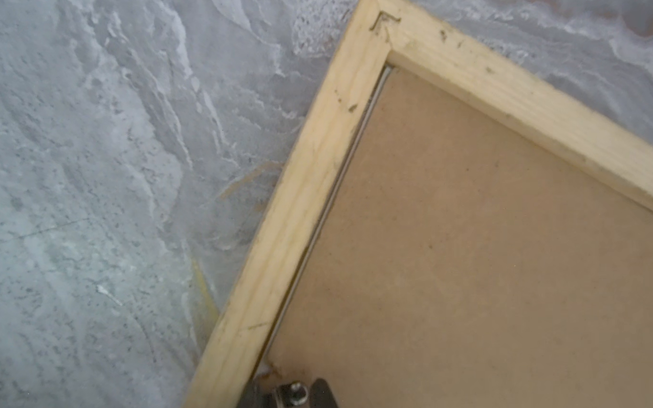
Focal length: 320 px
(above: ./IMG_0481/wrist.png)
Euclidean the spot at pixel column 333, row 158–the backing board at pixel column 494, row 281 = 2.7 in
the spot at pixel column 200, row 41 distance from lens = 4.2 in
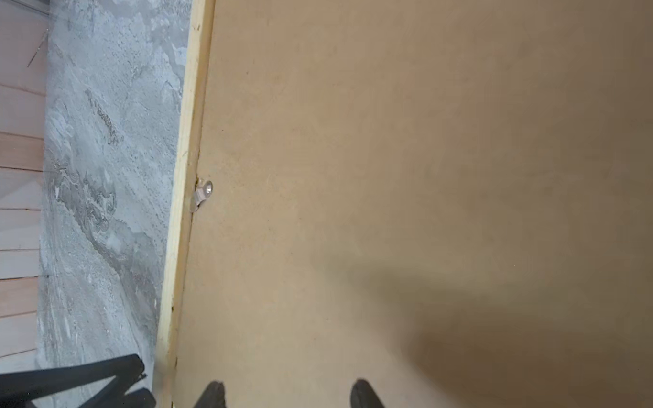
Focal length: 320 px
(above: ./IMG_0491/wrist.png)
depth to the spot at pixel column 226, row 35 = 6.7 in
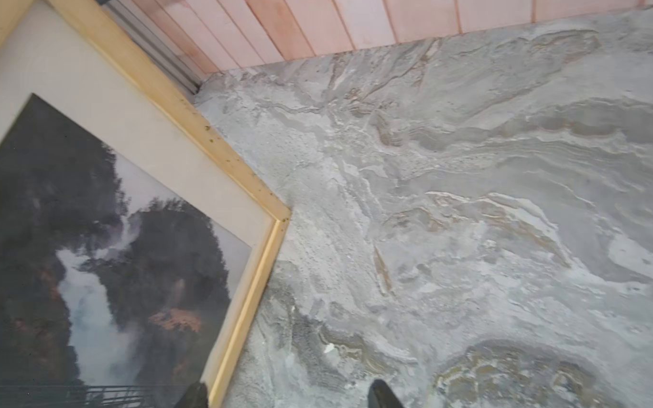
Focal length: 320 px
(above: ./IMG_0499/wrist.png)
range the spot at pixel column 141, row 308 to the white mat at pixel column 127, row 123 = 5.9 in
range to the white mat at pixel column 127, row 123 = 8.6 in
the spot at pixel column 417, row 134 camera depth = 15.2 in
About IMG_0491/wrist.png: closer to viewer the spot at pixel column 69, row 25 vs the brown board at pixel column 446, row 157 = the brown board at pixel column 446, row 157
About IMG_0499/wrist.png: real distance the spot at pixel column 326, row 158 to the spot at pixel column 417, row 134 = 4.6 in
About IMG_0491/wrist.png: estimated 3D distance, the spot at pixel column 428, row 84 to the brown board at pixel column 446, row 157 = 0.9 in
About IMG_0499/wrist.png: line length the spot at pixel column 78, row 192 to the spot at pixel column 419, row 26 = 16.0 in
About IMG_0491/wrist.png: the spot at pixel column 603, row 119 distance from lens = 3.4 in
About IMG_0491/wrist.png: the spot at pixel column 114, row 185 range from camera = 11.3 in
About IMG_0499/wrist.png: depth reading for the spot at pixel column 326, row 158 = 17.2 in
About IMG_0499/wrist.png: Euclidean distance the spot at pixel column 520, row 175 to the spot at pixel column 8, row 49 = 15.1 in
